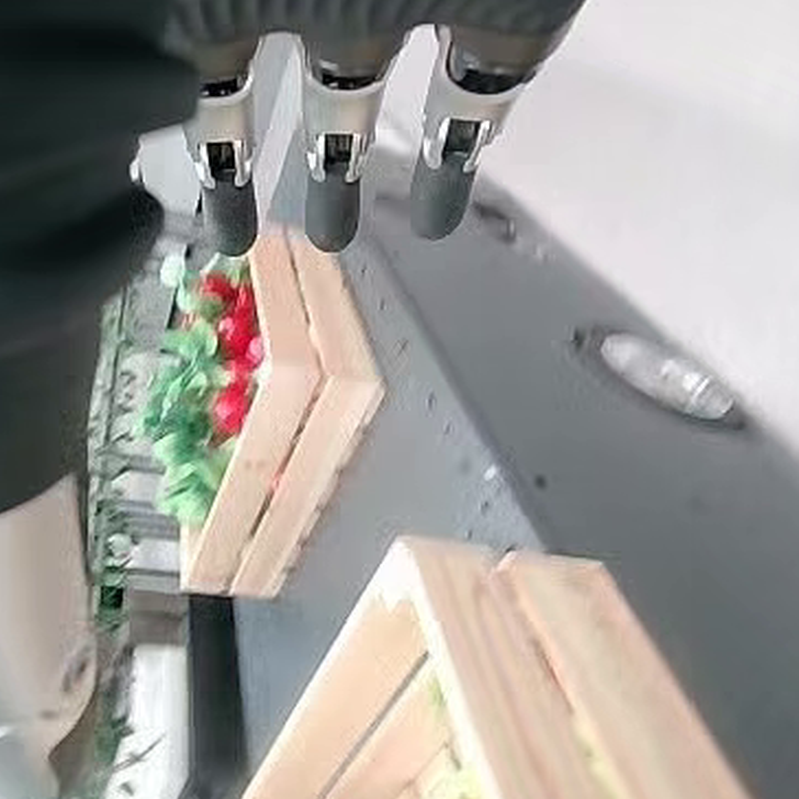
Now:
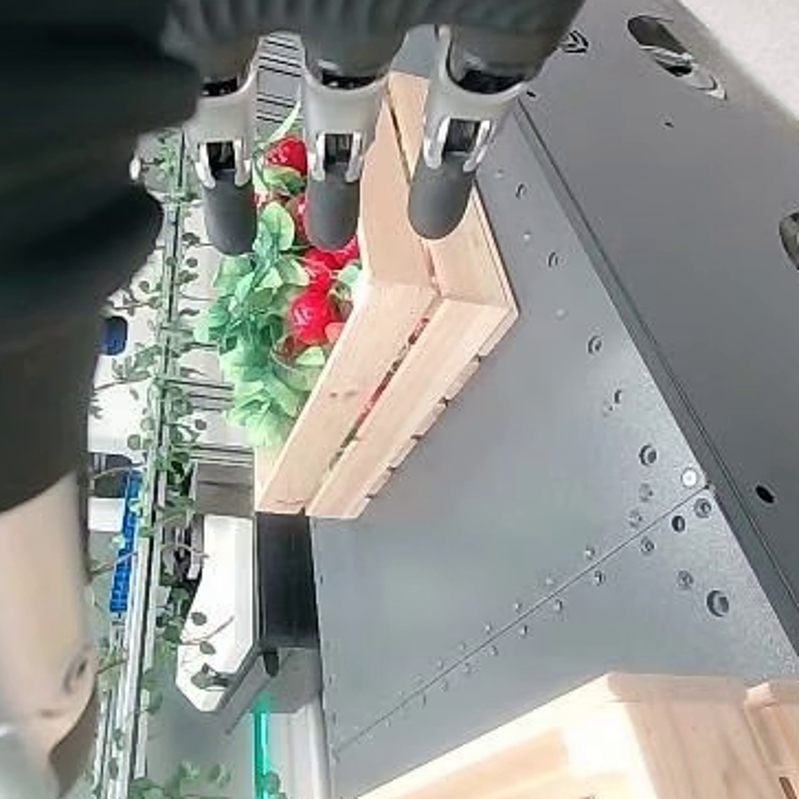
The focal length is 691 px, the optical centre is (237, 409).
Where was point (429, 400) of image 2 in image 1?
[326, 470]
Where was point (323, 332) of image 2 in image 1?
[241, 421]
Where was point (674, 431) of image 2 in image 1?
[477, 442]
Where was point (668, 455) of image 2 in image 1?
[476, 462]
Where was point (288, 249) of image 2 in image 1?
[213, 355]
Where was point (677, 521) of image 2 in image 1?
[485, 505]
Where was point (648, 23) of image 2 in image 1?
[488, 209]
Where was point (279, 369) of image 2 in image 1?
[205, 455]
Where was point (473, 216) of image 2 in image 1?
[352, 325]
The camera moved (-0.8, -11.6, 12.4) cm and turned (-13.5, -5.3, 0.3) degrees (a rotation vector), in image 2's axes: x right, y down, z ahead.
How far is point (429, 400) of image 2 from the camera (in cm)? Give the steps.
Same point in image 1: (326, 470)
Lens distortion: small
With the camera's turn undone = (326, 470) rotated by (13.5, 5.3, -0.3) degrees = (393, 305)
Disparity in y = 305 - 400 = -95 px
Pixels from centre = 305 - 409 = -104 px
Depth = (focal length * move down - pixels from centre * move ahead) / disparity = (691 * (-11.6) - (-104) * 12.4) / (-95) = (-8015.6 - (-1289.6)) / (-95) = -6726 / (-95) = 70.8 cm
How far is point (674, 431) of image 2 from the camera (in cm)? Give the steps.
Same point in image 1: (477, 442)
Lens distortion: small
With the camera's turn undone = (477, 442) rotated by (13.5, 5.3, -0.3) degrees = (556, 274)
Disparity in y = 274 - 431 = -157 px
Pixels from centre = 274 - 409 = -135 px
Depth = (focal length * move down - pixels from centre * move ahead) / disparity = (691 * (-11.6) - (-135) * 12.4) / (-157) = (-8015.6 - (-1674)) / (-157) = -6341.6 / (-157) = 40.4 cm
